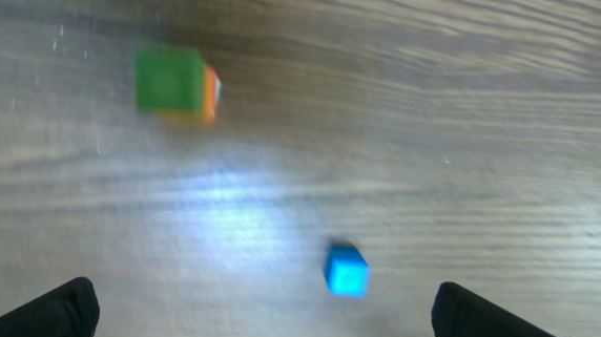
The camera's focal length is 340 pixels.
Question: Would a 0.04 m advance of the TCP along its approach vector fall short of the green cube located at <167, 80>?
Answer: Yes

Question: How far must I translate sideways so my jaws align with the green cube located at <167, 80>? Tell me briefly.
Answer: 0.043 m to the left.

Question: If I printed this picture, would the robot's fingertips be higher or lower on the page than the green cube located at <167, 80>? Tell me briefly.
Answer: In the picture, the robot's fingertips appear lower than the green cube located at <167, 80>.

